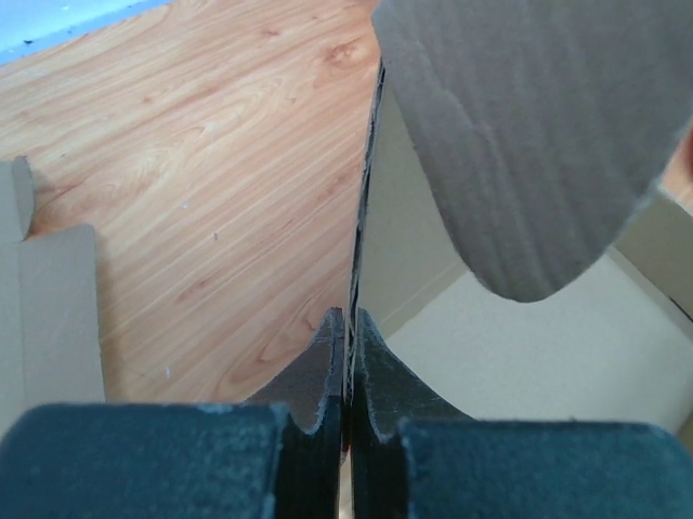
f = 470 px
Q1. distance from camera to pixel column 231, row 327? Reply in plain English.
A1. Its depth is about 0.311 m.

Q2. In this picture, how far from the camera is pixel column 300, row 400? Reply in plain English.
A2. Approximately 0.079 m.

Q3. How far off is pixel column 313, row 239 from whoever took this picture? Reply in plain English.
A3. I'd say 0.357 m.

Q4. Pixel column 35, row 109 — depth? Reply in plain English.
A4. Around 0.367 m.

